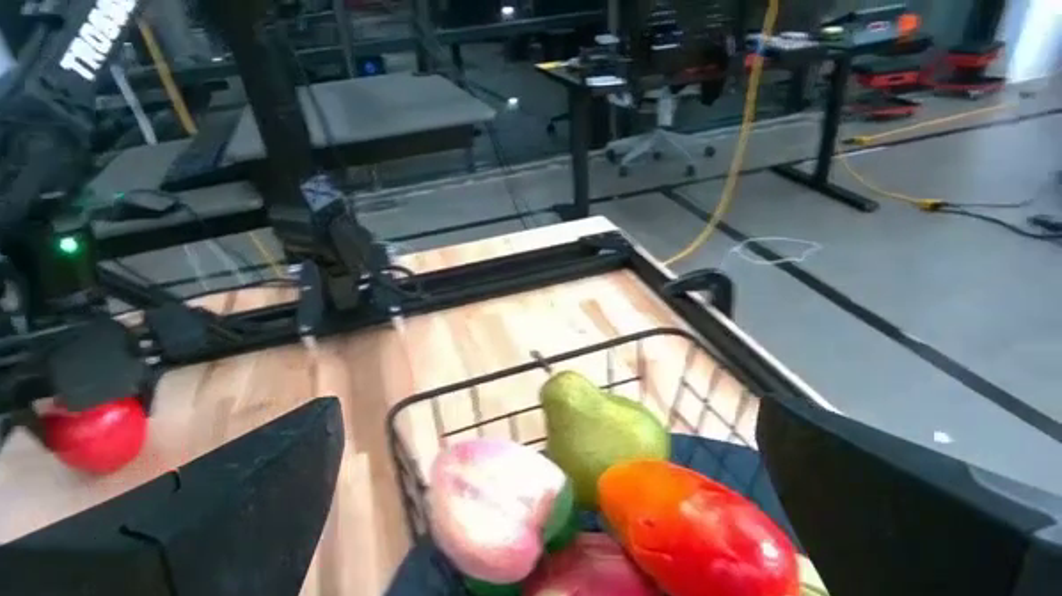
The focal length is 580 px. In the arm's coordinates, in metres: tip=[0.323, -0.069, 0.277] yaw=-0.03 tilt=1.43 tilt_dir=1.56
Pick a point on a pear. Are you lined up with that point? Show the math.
Pear: at (601, 426)
Spot straight below the gripper: below the picture
Gap right in the picture ≈ 0.033 m
Gap up in the picture ≈ 0.193 m
Picture right, in the arm's axes = (cos(yaw), sin(yaw)) = (cos(-0.03), sin(-0.03)) = (1.000, -0.030)
Picture up, in the arm's axes = (-sin(yaw), cos(yaw)) = (0.030, 1.000)
Move = gap right · picture right + gap up · picture up = 0.033 · (1.000, -0.030) + 0.193 · (0.030, 1.000) = (0.039, 0.192) m
Target = tip + move = (0.323, -0.069) + (0.039, 0.192) = (0.362, 0.123) m
Length of the move = √(0.039² + 0.192²) = 0.196 m
Lined up (within 0.02 m)? 0.196 ≥ 0.02, so no
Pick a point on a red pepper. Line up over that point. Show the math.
Red pepper: at (698, 522)
Spot straight below the gripper: below the picture
Gap right in the picture ≈ 0.063 m
Gap up in the picture ≈ 0.094 m
Picture right, in the arm's axes = (cos(yaw), sin(yaw)) = (cos(-0.03), sin(-0.03)) = (1.000, -0.030)
Picture up, in the arm's axes = (-sin(yaw), cos(yaw)) = (0.030, 1.000)
Move = gap right · picture right + gap up · picture up = 0.063 · (1.000, -0.030) + 0.094 · (0.030, 1.000) = (0.066, 0.092) m
Target = tip + move = (0.323, -0.069) + (0.066, 0.092) = (0.389, 0.023) m
Length of the move = √(0.066² + 0.092²) = 0.113 m
Lined up before moving (within 0.02 m)? 0.113 ≥ 0.02, so no
